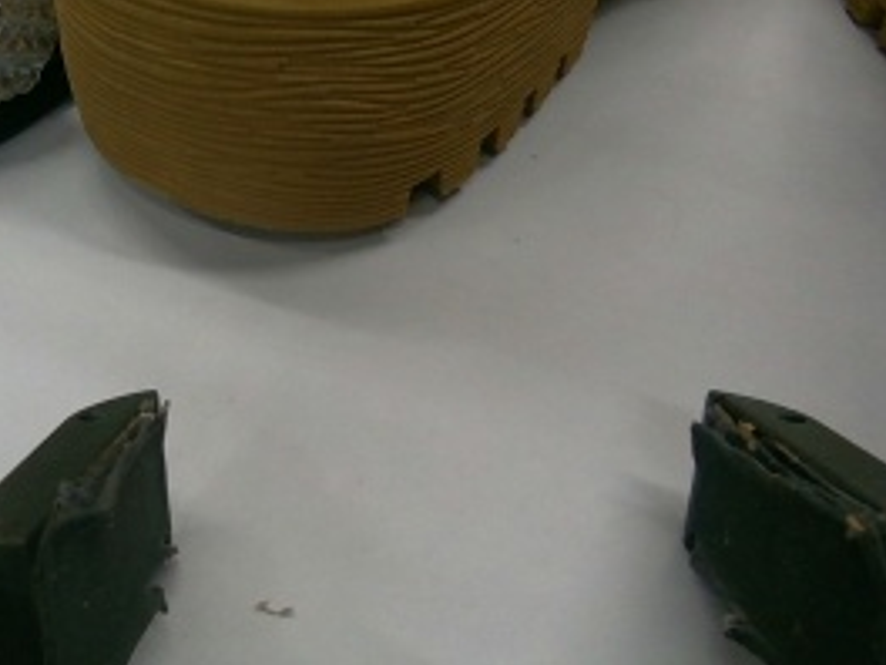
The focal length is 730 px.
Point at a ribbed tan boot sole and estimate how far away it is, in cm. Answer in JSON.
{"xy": [283, 105], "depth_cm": 11.5}
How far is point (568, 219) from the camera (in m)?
0.144
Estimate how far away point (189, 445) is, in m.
0.115
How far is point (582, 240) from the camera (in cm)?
14.1
